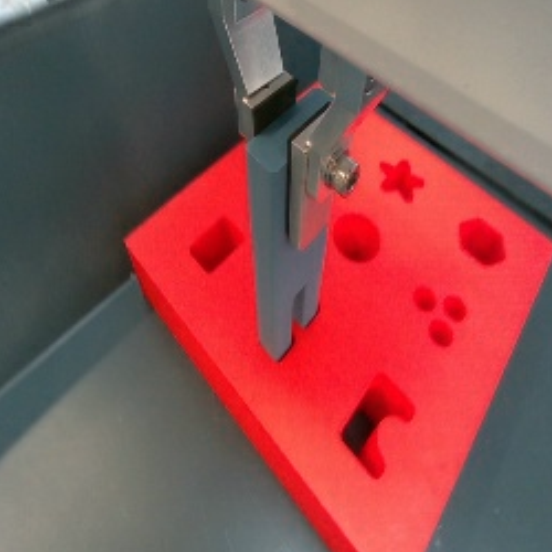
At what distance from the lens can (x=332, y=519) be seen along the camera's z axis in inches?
6.84

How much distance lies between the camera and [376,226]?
25.9 centimetres

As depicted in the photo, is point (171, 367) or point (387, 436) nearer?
point (387, 436)

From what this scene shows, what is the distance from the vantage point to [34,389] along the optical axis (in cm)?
24.0

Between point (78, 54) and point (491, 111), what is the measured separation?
9.06 inches

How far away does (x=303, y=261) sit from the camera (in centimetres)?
18.1

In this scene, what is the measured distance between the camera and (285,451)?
0.184m

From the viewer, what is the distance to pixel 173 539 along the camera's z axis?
20.5cm

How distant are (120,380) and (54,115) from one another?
5.45 inches

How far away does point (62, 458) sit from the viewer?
0.221 m

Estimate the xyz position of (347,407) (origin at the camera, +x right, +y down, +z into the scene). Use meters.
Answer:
(0.041, 0.056, 0.197)

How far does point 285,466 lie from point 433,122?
1.079ft

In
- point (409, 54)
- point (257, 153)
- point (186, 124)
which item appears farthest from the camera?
point (186, 124)

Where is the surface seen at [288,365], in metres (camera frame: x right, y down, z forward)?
(0.007, 0.040, 0.206)

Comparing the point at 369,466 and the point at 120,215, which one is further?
the point at 120,215

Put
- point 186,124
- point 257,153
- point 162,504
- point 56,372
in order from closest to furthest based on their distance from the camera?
point 257,153 < point 162,504 < point 56,372 < point 186,124

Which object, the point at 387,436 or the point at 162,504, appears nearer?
the point at 387,436

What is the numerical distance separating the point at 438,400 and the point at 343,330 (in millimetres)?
62

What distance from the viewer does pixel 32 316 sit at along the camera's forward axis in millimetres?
236

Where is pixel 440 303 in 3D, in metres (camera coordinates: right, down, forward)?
(0.110, 0.014, 0.231)

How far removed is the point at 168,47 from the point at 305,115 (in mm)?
161

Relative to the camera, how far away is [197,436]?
0.765 ft

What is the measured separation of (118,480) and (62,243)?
12.6 centimetres
